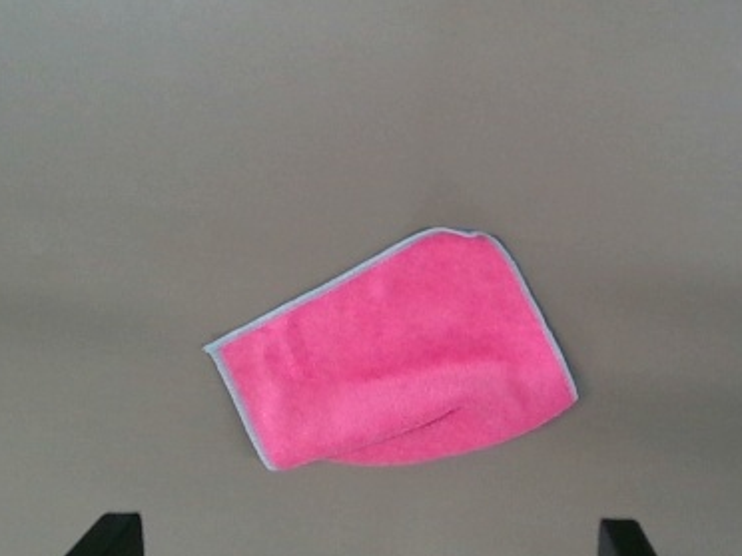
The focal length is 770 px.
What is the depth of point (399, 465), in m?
0.60
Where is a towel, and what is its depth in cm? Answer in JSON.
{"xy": [421, 355], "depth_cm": 57.8}
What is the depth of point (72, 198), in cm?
56.6
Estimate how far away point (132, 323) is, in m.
0.58
